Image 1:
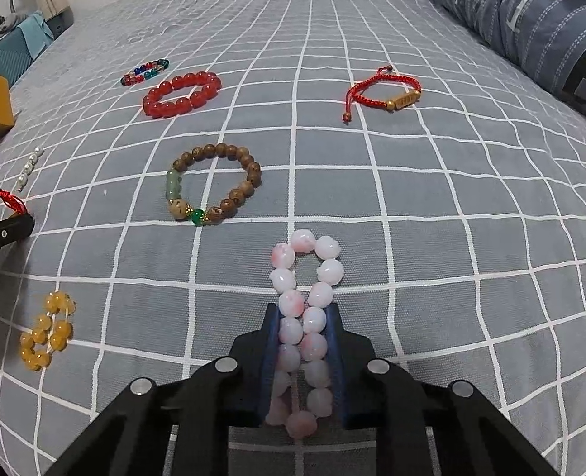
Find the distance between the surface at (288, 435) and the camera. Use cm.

9.0 cm.

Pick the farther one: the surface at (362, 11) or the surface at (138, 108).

The surface at (362, 11).

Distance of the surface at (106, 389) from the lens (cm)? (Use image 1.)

9.8 cm.

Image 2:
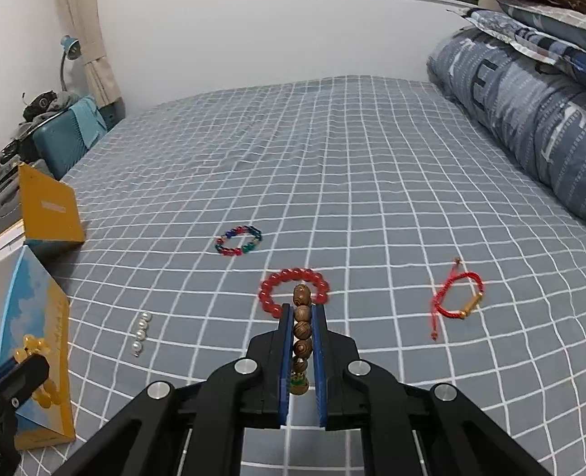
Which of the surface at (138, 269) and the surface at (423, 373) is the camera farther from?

The surface at (138, 269).

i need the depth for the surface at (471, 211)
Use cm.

38.3 cm.

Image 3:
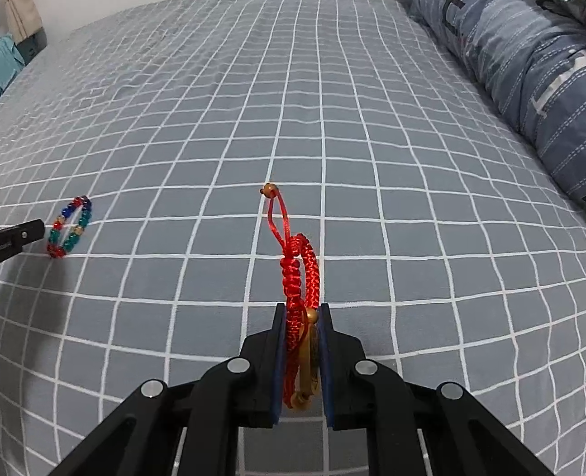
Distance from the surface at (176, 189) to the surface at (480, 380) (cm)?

29.4 cm.

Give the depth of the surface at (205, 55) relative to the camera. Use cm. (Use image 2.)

95.9 cm.

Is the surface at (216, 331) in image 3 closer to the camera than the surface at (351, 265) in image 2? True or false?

True.

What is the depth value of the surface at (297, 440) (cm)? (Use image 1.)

8.9 cm.

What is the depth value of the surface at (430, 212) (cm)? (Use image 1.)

14.4 cm.

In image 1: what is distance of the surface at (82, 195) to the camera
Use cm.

16.2 cm.

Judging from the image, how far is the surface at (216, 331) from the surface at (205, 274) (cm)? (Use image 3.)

4.3 cm.

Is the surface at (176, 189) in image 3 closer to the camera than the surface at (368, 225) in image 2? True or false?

True.

